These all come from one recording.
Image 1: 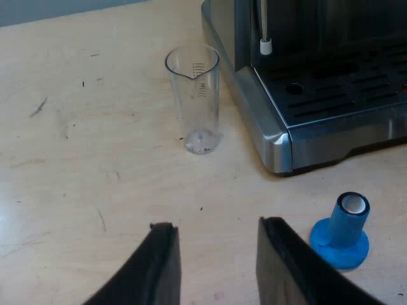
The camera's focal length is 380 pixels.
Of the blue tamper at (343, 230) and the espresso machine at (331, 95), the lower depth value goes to the blue tamper.
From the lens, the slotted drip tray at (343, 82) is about 42.5 cm away.
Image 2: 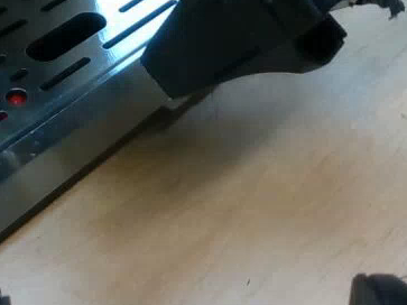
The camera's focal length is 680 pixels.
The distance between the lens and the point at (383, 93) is 48.5 cm.
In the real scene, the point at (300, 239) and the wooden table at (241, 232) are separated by 3.4 cm, point to point.
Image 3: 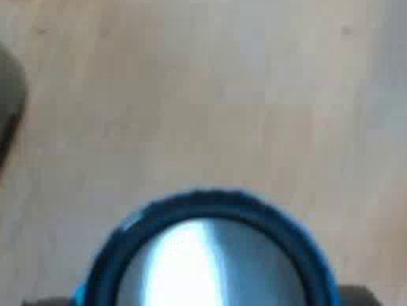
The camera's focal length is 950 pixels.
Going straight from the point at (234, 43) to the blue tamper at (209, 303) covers 27.6 cm.
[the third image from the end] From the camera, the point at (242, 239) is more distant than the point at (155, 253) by 27.8 cm.
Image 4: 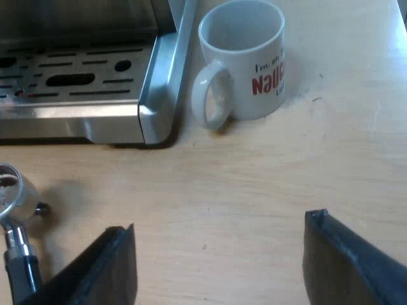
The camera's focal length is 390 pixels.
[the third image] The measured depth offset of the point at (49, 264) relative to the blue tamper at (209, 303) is 23.5 cm.
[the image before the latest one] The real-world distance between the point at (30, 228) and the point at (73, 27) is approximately 8.5 cm.
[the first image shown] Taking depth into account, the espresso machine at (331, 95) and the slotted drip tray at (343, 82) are 2.7 cm apart.
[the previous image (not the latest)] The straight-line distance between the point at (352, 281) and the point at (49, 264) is 10.3 cm.
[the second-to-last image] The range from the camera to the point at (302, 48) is 35.7 cm.
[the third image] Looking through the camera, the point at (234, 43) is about 36.2 cm away.
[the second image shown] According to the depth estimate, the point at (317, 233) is 38.8 cm from the camera.
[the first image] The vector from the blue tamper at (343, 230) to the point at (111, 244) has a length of 21.5 cm.
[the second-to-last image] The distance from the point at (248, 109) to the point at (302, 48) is 3.2 cm.
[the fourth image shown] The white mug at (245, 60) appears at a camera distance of 35.7 cm.
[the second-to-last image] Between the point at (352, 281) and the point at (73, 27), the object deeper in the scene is the point at (73, 27).
